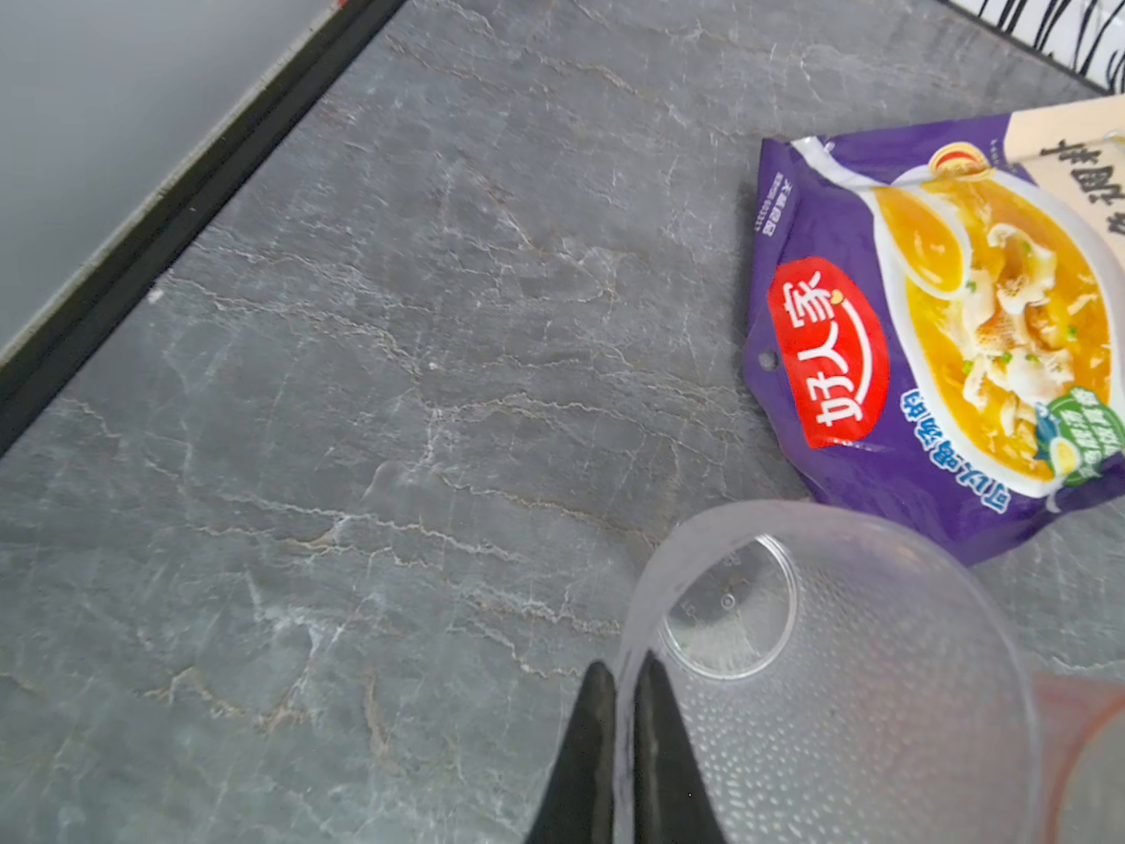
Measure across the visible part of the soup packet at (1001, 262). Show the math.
Physical size ≈ 15.9 cm
Edge pixels: (944, 122), (1099, 502)
Size in pixels = √((1099 − 944)² + (502 − 122)²) = 410 px
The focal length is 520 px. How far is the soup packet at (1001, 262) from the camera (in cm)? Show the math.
Depth = focal length × physical size / size in pixels = 520 × 15.9 / 410 = 20.2 cm
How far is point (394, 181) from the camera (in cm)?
20.9
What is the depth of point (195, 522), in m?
0.168
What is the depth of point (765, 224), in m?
0.212
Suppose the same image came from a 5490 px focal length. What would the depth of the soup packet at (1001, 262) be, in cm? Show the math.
Depth = focal length × physical size / size in pixels = 5490 × 15.9 / 410 = 212.9 cm
